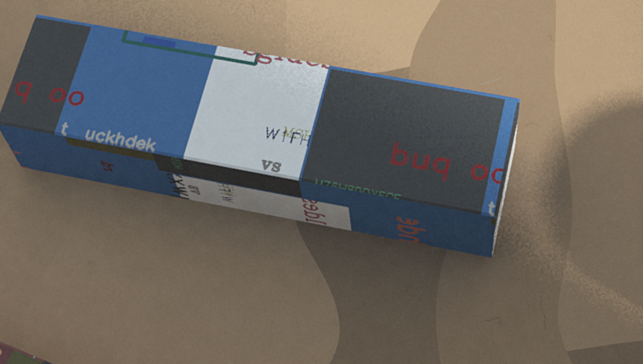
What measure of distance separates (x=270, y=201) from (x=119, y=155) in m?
0.06

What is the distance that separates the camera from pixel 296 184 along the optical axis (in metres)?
0.51

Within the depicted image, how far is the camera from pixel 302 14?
22.85 inches

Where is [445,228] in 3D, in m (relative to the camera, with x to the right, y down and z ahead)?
(0.043, 0.016, 0.517)

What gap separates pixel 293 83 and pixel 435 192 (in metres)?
0.07

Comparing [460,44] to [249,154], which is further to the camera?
[460,44]

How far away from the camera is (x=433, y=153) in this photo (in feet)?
1.67

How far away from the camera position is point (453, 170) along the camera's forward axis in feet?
1.66

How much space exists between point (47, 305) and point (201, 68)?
10.2cm

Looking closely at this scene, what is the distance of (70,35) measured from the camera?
54.0 cm

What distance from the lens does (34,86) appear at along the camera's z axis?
20.93 inches

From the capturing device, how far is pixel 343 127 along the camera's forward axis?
1.693ft

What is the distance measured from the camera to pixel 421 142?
1.677ft

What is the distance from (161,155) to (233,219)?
0.04m

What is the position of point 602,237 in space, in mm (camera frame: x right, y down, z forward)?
(101, 20, 532)

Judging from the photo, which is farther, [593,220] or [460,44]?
[460,44]

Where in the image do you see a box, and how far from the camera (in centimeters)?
[263,133], 51.7 centimeters
